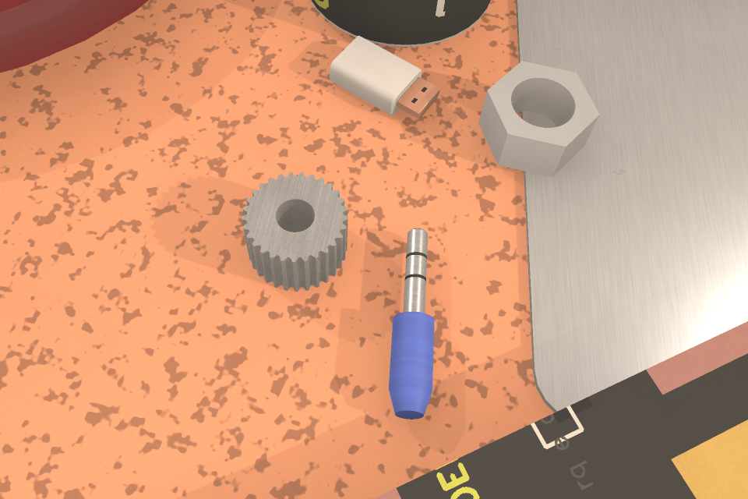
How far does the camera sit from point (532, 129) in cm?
23.5

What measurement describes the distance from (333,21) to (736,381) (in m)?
0.18

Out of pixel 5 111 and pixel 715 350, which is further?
pixel 5 111

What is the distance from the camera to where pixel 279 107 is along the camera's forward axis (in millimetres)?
259

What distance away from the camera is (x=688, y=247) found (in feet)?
0.78

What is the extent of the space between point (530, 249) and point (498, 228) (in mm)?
13

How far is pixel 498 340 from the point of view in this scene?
0.721 ft

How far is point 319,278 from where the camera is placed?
8.69 inches

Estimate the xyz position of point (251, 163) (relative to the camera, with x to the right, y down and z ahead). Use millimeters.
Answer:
(-41, -29, 247)

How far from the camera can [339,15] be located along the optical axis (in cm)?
26.7

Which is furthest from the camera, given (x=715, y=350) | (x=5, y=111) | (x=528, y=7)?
(x=528, y=7)

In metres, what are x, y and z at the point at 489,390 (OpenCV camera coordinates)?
(0.033, 0.040, 0.212)

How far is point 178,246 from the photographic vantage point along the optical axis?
0.23 meters

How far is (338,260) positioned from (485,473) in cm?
7.8

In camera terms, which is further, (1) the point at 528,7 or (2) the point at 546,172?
(1) the point at 528,7

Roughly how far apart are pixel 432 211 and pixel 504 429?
0.07 meters

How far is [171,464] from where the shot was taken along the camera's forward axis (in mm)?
198
